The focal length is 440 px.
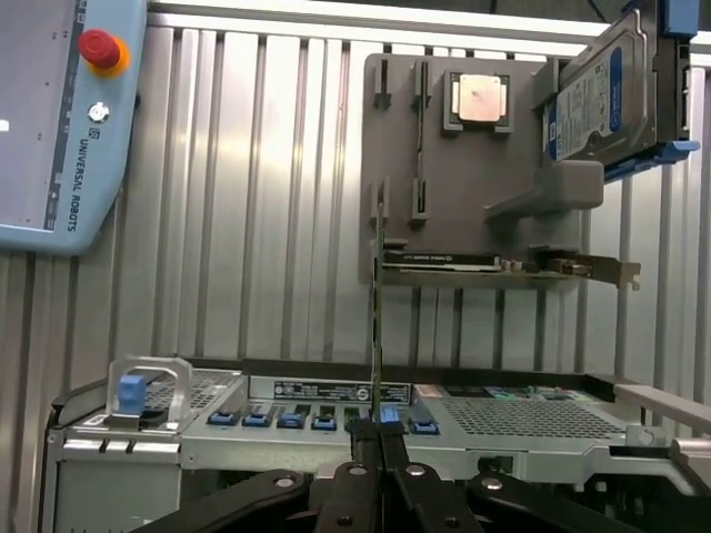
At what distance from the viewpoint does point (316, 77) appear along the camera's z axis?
0.412 m

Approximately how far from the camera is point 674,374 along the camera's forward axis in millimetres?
416

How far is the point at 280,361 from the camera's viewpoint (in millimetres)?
388

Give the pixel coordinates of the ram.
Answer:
(379, 322)

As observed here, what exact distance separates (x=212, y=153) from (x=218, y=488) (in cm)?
28.4

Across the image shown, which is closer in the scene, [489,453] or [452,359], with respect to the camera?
[489,453]

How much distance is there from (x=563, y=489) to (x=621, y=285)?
0.208 metres

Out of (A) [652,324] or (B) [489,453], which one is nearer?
(B) [489,453]

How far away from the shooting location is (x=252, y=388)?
1.263ft

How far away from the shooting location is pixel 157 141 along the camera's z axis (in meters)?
0.405

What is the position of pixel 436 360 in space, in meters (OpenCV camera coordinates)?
(0.076, 0.083, 0.408)

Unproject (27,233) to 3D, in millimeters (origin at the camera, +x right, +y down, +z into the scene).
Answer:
(-278, -32, 367)

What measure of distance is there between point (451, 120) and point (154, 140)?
0.902 ft

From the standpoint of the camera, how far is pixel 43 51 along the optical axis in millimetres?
375

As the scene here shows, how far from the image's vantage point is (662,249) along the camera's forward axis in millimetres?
420

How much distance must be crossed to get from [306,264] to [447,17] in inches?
10.87

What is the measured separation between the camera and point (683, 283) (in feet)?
1.378

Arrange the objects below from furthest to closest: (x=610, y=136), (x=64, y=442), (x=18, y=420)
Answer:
(x=18, y=420) → (x=610, y=136) → (x=64, y=442)
